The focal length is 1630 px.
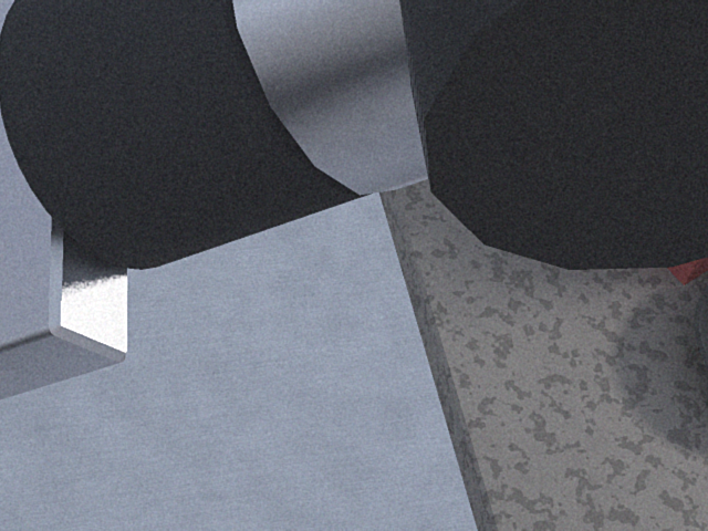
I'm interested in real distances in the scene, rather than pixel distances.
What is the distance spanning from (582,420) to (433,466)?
106.0cm

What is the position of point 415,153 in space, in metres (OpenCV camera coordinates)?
(0.012, -0.023, 0.328)

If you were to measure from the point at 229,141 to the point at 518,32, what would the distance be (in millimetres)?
85

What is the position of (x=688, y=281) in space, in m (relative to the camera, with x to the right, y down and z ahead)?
(0.195, 0.009, 0.952)

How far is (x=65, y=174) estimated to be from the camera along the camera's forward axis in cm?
34.9

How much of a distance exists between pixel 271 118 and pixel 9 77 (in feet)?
0.210

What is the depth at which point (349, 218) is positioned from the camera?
213.7 centimetres

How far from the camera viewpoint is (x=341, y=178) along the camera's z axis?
33.6 cm

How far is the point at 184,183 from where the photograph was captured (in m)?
0.342

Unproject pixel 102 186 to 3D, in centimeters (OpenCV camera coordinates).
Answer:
(-5.4, -1.7, 34.8)

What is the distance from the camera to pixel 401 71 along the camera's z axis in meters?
0.310

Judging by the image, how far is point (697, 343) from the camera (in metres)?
0.895

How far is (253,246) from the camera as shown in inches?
82.40

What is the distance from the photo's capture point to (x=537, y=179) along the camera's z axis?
299mm

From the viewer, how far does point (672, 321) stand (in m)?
0.936
